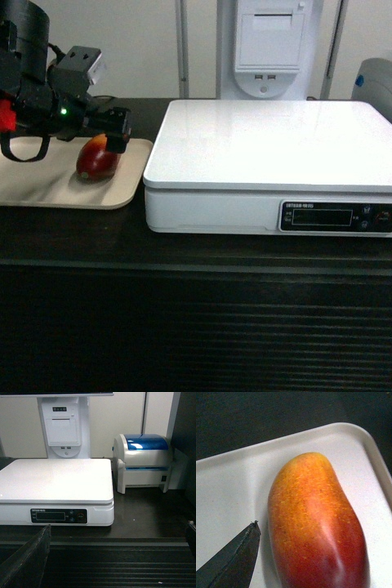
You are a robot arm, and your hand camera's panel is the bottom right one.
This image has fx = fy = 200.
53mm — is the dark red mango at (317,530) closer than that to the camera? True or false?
false
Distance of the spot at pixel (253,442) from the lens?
222mm
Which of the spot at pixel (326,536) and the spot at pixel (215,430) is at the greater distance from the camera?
the spot at pixel (215,430)
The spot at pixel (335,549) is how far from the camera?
109mm
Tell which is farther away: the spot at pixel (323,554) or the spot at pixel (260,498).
the spot at pixel (260,498)
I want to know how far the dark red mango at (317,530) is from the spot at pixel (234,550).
47mm
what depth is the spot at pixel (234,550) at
82mm
